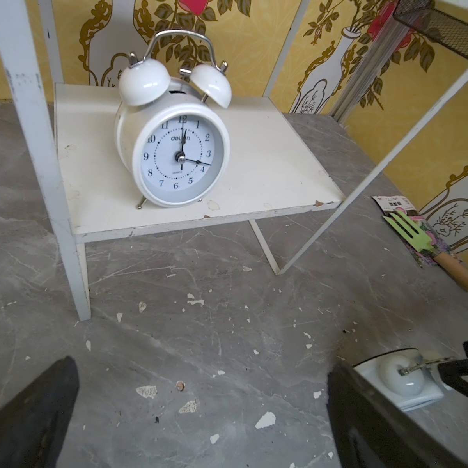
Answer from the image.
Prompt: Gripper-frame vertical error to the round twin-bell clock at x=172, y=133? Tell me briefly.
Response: Move the gripper 6.0 cm up.

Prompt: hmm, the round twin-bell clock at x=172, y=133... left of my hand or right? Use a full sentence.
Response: To bring the tool in line with the round twin-bell clock at x=172, y=133, nudge it left.

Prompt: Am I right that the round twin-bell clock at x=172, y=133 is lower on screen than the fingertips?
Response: No.

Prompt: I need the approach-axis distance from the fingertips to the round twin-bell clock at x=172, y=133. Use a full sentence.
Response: Counting only the direction the gripper points, the round twin-bell clock at x=172, y=133 is ahead of the jaw tips by 12.7 cm.

